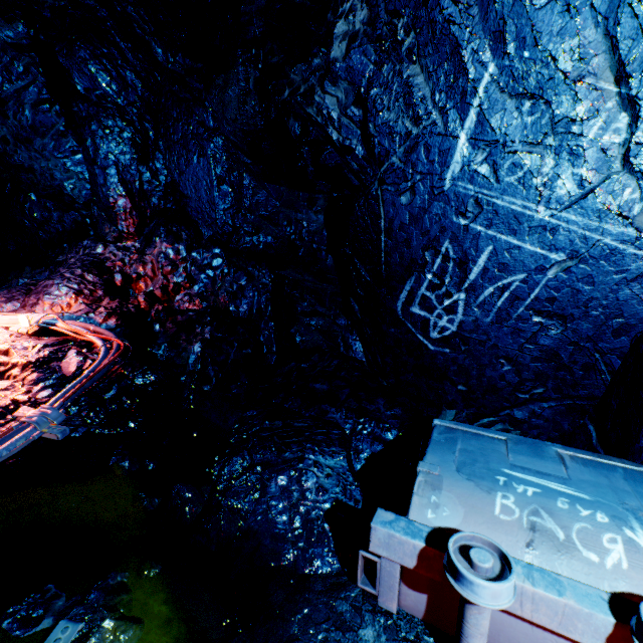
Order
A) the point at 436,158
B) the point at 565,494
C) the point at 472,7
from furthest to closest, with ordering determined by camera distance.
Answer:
the point at 436,158, the point at 565,494, the point at 472,7

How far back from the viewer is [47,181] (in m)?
5.38

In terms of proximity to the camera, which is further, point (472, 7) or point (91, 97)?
point (91, 97)

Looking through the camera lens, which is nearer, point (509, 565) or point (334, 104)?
point (509, 565)

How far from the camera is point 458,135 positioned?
1.96 metres

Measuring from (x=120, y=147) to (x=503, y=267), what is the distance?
5335 mm

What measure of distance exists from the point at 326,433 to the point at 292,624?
4.31 feet

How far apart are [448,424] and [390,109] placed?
7.57 ft

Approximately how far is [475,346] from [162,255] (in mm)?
4430

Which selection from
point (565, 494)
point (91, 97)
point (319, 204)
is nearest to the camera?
point (565, 494)

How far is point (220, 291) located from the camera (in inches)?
173

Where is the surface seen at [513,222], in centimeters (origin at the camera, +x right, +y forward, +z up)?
(125, 208, 64)

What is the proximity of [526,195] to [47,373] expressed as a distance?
14.2ft

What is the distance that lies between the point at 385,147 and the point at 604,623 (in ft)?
8.72

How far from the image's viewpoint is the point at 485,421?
3039 mm

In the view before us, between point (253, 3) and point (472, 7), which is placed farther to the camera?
point (253, 3)

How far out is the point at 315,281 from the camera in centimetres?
406

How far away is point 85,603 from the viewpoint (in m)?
1.59

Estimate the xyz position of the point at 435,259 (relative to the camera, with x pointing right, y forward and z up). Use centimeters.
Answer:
(88, 248, 48)

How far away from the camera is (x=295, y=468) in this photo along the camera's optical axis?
2430 mm

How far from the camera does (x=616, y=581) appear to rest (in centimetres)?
139

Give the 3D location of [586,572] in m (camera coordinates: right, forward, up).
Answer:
(1.18, 1.43, -1.11)

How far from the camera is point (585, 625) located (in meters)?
1.29
